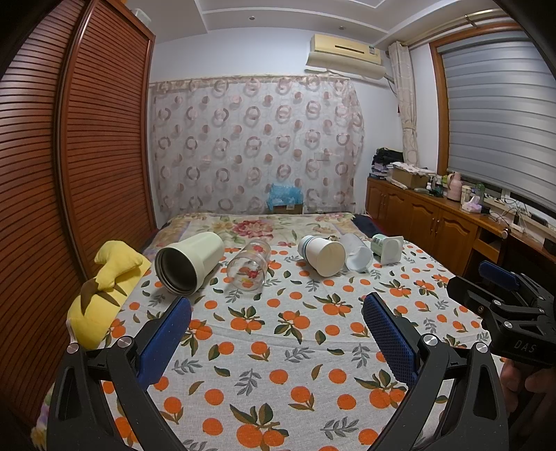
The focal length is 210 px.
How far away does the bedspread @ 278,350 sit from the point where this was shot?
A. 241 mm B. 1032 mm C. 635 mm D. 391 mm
A
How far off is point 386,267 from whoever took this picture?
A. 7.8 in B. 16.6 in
B
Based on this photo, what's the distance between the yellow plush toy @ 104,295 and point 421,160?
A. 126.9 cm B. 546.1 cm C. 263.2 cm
C
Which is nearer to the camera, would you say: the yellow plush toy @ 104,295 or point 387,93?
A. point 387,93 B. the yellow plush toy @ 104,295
B
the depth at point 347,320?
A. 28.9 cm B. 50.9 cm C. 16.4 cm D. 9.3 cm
A
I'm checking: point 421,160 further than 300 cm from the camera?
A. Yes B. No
B
